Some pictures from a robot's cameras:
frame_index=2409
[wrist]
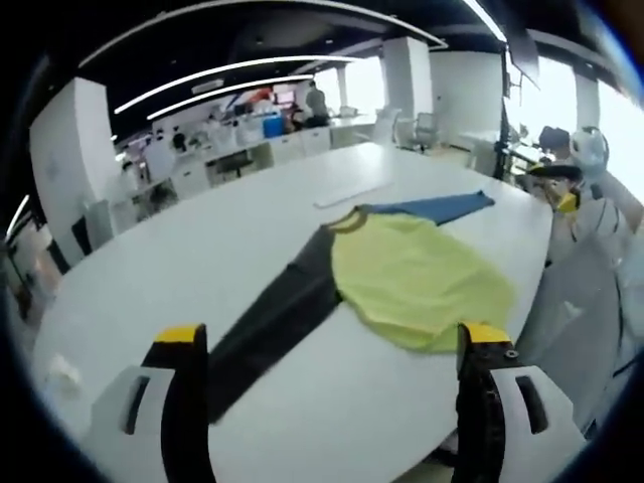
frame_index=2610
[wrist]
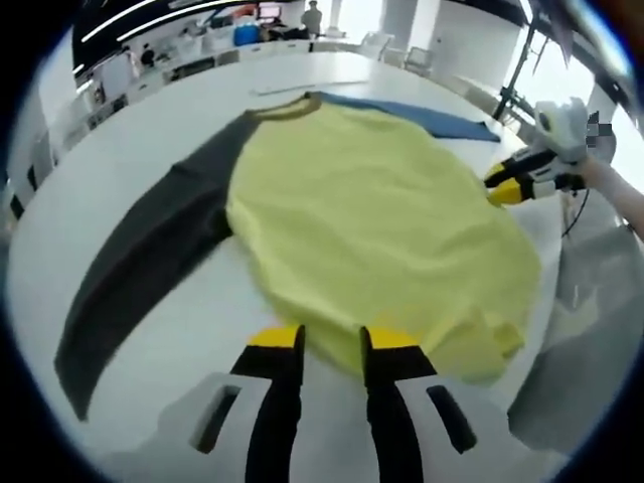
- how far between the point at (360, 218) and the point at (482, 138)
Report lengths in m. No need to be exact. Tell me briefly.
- Roughly 0.4 m in a straight line.
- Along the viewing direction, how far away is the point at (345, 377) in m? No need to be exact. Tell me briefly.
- Approximately 0.1 m.
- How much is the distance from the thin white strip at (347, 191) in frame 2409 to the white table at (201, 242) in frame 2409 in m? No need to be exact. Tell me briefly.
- approx 0.5 m
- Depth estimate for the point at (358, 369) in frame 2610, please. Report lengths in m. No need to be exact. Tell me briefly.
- 0.1 m or so.
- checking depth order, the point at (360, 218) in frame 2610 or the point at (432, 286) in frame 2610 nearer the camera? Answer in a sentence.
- Pretty sure it's the point at (432, 286) in frame 2610.
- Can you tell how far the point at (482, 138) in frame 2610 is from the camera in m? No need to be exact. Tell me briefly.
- Roughly 0.3 m from the viewpoint.
